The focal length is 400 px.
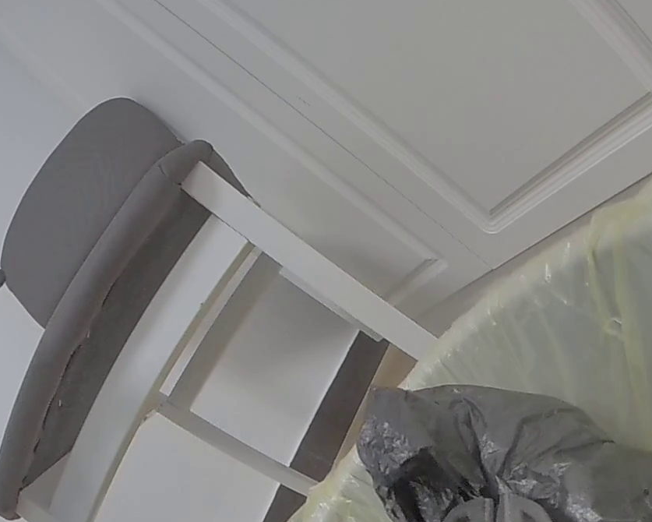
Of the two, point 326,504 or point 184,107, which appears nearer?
point 326,504

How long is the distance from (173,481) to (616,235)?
38.59 inches

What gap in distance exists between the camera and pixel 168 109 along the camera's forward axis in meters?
0.686

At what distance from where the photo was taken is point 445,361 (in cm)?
13.9

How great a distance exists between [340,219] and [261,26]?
300 millimetres

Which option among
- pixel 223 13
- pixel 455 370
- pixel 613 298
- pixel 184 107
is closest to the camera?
pixel 613 298

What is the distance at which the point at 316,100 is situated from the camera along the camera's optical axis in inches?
20.30

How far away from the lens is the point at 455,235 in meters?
0.549

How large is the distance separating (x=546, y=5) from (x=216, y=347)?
2.142 ft

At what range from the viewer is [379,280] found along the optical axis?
2.366ft

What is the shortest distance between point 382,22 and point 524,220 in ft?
0.941

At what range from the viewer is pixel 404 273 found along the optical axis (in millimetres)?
669

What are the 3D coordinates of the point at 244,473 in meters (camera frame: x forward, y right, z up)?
(0.877, -0.209, -0.461)

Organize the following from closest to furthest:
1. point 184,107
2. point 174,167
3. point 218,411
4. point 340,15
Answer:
point 174,167 < point 340,15 < point 184,107 < point 218,411

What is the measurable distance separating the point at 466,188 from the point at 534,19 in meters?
0.224

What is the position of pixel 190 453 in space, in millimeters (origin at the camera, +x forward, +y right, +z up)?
(867, -320, -402)

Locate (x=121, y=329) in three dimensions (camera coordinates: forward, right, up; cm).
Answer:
(32.6, -16.6, -5.0)

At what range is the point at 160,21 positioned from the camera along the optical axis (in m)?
0.562

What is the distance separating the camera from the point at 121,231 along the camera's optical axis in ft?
1.014

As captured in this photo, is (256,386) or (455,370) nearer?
(455,370)

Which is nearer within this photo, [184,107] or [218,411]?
[184,107]

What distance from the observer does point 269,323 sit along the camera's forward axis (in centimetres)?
104.7

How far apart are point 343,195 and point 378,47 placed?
0.235 metres
